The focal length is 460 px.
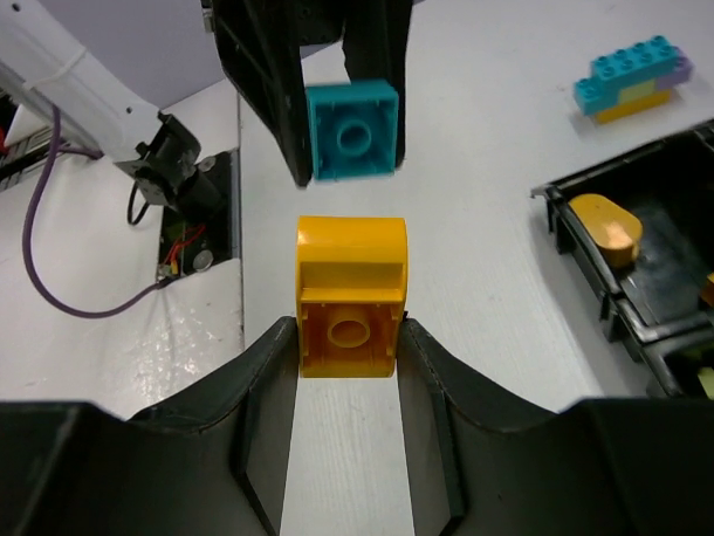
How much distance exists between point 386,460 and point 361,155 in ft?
0.980

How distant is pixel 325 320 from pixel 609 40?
550 millimetres

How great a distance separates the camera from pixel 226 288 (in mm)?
549

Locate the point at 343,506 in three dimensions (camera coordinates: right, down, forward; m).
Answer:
(-0.011, 0.197, 0.382)

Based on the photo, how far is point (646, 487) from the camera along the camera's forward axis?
3.0cm

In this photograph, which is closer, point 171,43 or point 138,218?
point 138,218

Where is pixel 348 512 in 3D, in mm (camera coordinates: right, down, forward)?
(-7, 200, 378)

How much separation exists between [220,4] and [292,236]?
379mm

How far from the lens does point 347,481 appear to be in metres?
0.391

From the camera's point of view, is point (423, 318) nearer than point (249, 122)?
Yes

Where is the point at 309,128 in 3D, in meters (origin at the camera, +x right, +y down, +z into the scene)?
(-0.017, -0.050, 0.165)

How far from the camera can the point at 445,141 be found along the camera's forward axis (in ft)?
1.758

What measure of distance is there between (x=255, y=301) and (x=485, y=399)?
46.2cm

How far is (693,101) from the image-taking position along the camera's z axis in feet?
1.455

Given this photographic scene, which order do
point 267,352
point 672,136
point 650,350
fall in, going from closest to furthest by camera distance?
point 267,352, point 650,350, point 672,136

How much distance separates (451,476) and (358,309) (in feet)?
0.243

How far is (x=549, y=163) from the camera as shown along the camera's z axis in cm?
47.0

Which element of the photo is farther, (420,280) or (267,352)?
(420,280)

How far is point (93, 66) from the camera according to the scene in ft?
1.445

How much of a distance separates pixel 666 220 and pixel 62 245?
0.813 m

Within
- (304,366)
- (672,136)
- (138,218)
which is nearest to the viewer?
(304,366)

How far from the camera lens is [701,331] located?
0.917 feet

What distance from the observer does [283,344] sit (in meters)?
0.119
